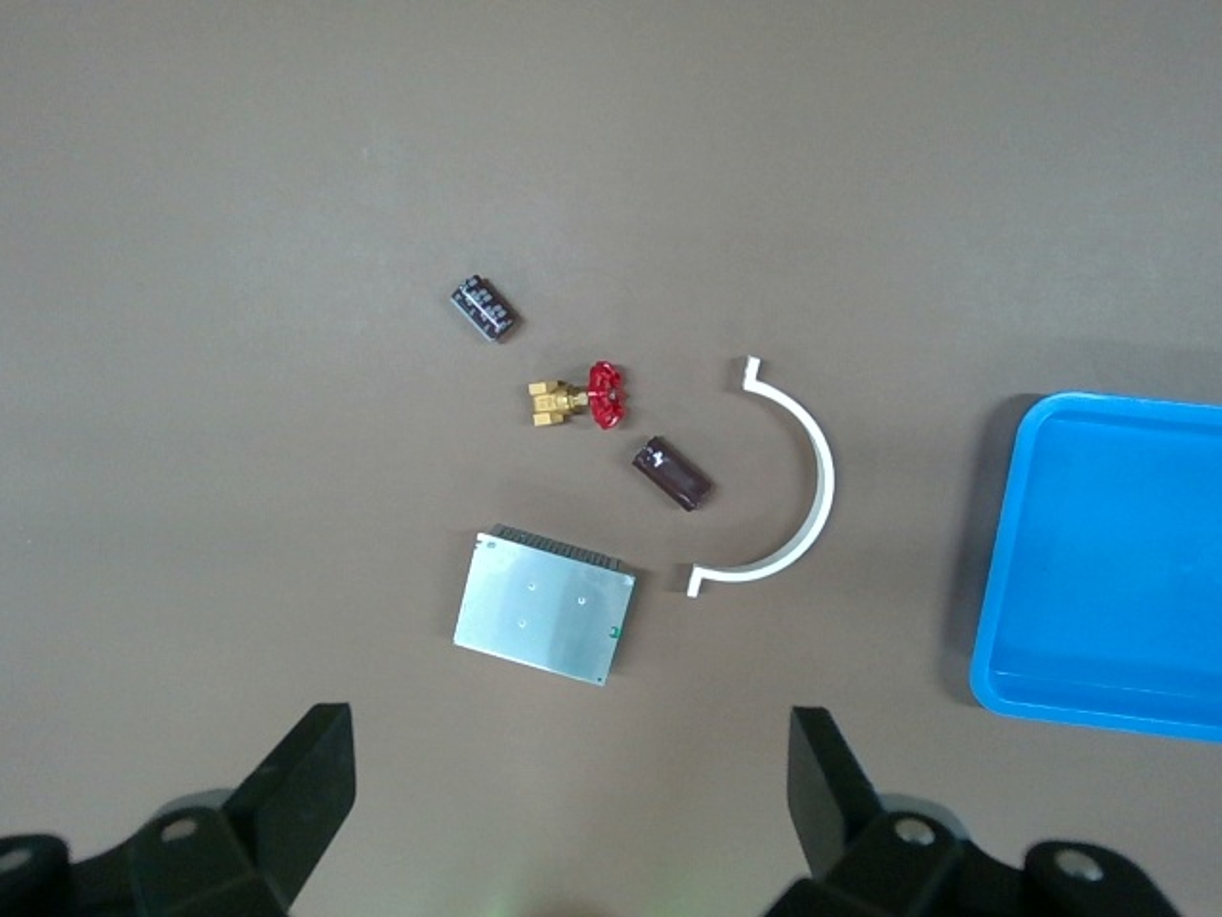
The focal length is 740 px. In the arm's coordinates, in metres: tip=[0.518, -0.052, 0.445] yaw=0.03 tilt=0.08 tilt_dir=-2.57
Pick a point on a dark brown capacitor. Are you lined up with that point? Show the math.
Dark brown capacitor: pixel (659, 459)
Going straight down, the gripper lands at: (641, 471)
Gap right in the image ≈ 0.014 m
Gap up in the image ≈ 0.013 m
Image right, in the arm's axes = (cos(yaw), sin(yaw)) = (cos(0.03), sin(0.03)) = (1.000, 0.030)
Image up, in the arm's axes = (-sin(yaw), cos(yaw)) = (-0.030, 1.000)
Move = gap right × image right + gap up × image up = 0.014 × (1.000, 0.030) + 0.013 × (-0.030, 1.000) = (0.014, 0.013) m
New position = tip + move = (0.518, -0.052) + (0.014, 0.013) = (0.532, -0.039) m
Distance to move = √(0.014² + 0.013²) = 0.019 m
Lined up (within 0.02 m)? 0.019 < 0.02, so yes
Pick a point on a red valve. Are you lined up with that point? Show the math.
Red valve: pixel (604, 390)
Going straight down, the gripper lands at: (641, 471)
Gap right in the image ≈ -0.026 m
Gap up in the image ≈ 0.068 m
Image right, in the arm's axes = (cos(yaw), sin(yaw)) = (cos(0.03), sin(0.03)) = (1.000, 0.030)
Image up, in the arm's axes = (-sin(yaw), cos(yaw)) = (-0.030, 1.000)
Move = gap right × image right + gap up × image up = -0.026 × (1.000, 0.030) + 0.068 × (-0.030, 1.000) = (-0.028, 0.067) m
New position = tip + move = (0.518, -0.052) + (-0.028, 0.067) = (0.490, 0.015) m
Distance to move = √((-0.028)² + 0.067²) = 0.073 m
Lined up (within 0.02 m)? 0.073 ≥ 0.02, so no
